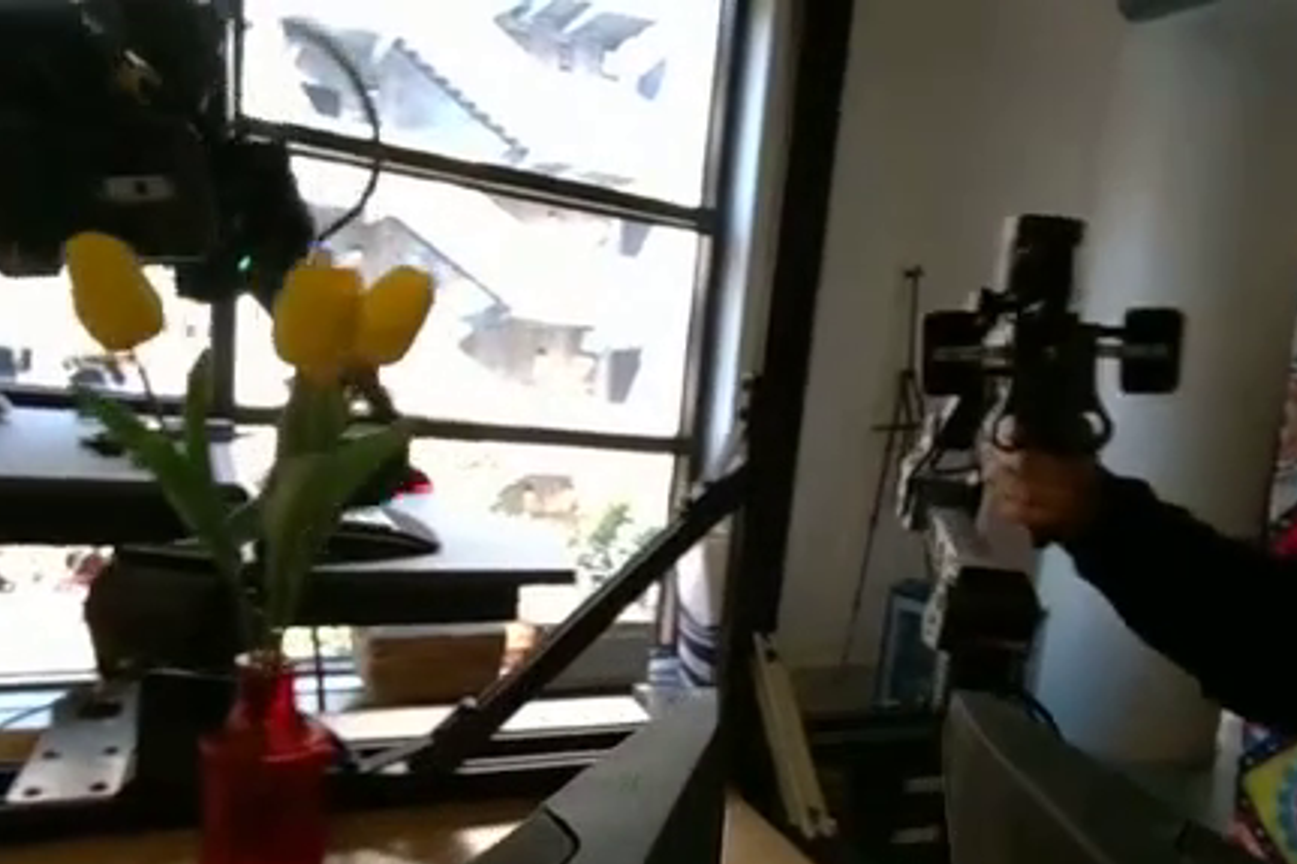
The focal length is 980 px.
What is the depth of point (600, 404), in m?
3.505
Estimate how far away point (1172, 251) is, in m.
2.975
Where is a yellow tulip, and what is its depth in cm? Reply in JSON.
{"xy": [115, 299], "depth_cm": 41.1}
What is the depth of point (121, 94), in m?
0.415
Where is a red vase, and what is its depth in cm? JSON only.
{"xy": [269, 754], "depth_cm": 48.4}
